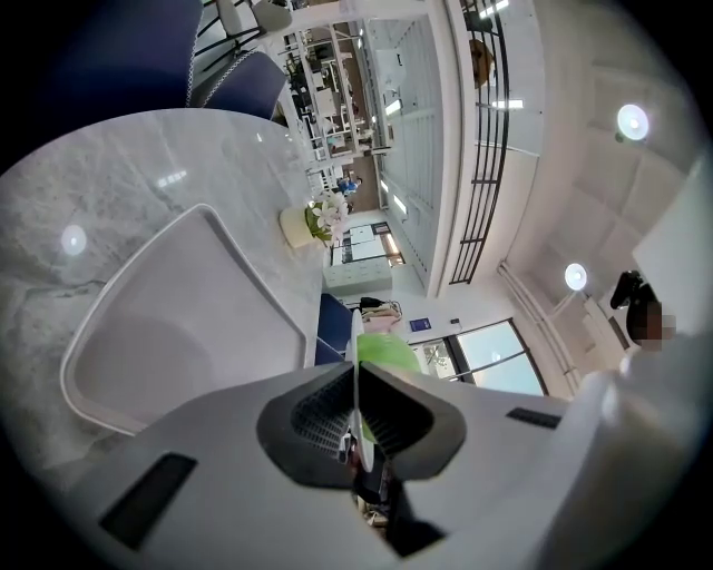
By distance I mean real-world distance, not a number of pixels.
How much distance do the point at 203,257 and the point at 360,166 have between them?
6311 millimetres

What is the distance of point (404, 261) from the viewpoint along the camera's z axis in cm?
492.9

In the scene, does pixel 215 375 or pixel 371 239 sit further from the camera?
pixel 371 239

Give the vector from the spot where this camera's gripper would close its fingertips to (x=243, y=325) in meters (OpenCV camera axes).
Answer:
(-0.190, 0.020, 0.127)

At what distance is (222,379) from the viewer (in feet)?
0.562

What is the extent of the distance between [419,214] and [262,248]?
411.3 cm

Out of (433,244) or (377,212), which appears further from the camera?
(377,212)

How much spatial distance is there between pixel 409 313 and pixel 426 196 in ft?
8.511

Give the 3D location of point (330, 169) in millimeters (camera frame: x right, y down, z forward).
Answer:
(-780, -3296, 4448)

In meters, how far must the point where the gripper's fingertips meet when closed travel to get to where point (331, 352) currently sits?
0.556

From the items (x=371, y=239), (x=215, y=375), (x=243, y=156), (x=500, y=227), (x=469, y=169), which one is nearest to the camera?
(x=215, y=375)

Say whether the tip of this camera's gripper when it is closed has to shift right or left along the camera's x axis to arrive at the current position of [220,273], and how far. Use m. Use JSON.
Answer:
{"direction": "left", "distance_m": 0.206}

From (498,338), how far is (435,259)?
7.645 ft

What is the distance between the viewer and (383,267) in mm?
4308

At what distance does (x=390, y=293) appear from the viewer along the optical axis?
4178 mm

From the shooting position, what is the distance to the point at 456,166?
200.1 centimetres

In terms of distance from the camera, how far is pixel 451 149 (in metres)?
1.838

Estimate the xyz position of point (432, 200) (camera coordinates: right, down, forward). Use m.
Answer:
(1.460, -1.530, 2.896)

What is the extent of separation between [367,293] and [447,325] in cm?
205.7

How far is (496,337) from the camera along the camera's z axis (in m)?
3.010

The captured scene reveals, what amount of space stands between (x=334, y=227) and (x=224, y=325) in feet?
1.115

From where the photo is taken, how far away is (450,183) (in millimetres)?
2193

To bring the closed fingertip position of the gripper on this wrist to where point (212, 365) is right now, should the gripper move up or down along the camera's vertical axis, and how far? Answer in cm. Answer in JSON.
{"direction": "down", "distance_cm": 5.6}

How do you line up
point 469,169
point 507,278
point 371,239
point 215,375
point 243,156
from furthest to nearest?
point 371,239 > point 507,278 > point 469,169 > point 243,156 > point 215,375

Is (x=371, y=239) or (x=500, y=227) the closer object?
(x=500, y=227)

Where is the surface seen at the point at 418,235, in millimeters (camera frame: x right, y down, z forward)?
(1610, -1180, 4176)

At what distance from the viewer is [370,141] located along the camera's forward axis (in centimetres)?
193.1
